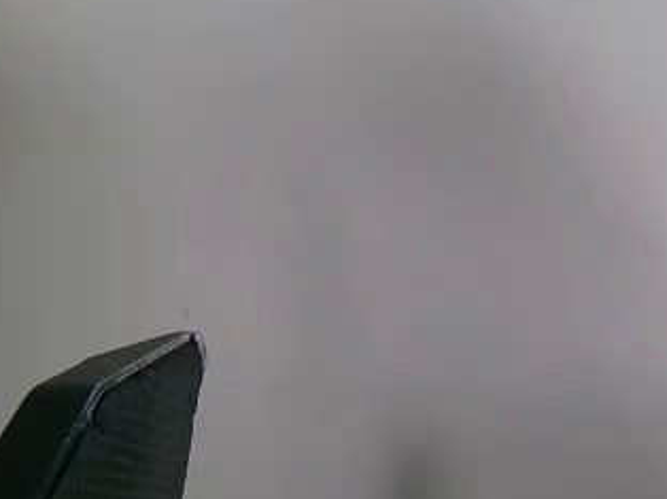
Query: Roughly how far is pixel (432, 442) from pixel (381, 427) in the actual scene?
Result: 11 millimetres.
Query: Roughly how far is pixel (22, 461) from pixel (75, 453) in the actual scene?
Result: 4 millimetres.
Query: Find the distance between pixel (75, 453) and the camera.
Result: 68 millimetres.
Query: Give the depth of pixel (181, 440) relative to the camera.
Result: 95 millimetres.
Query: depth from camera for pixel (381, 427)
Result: 175 millimetres.
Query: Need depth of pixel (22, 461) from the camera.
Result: 67 millimetres.
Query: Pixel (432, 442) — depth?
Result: 173 millimetres.
